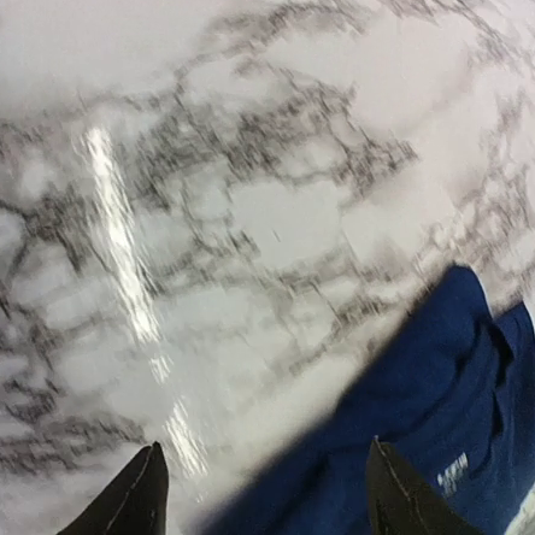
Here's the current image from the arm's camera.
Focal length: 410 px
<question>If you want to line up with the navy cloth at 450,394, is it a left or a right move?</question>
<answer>right</answer>
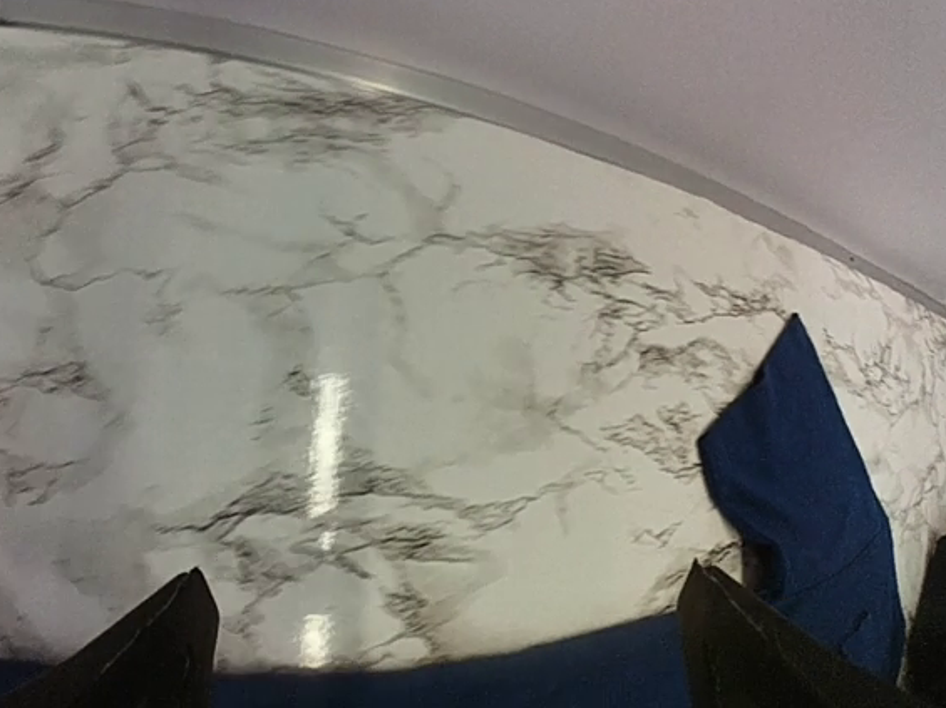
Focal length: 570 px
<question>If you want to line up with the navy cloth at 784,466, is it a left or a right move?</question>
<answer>right</answer>
